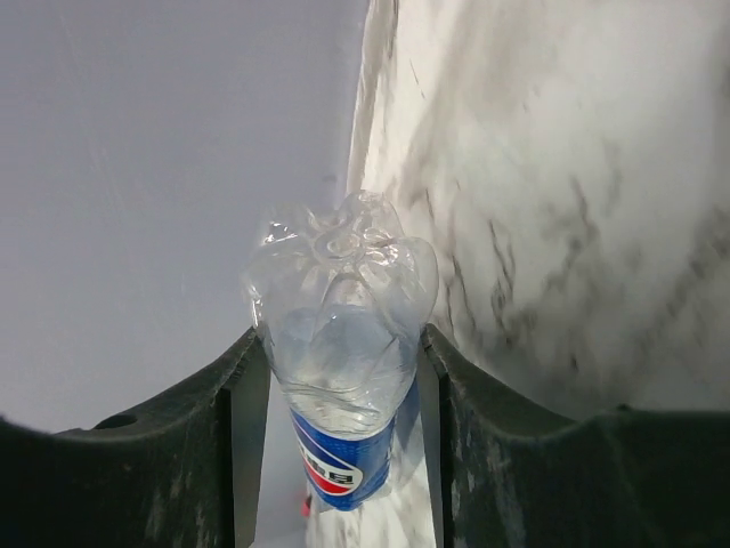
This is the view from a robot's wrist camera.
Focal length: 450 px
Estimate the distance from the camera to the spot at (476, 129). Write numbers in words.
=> Twelve centimetres.
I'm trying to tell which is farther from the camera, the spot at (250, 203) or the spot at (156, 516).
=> The spot at (250, 203).
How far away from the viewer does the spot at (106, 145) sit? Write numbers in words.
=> Eighteen centimetres.
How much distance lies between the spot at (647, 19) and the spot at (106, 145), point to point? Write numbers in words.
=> Eighteen centimetres.
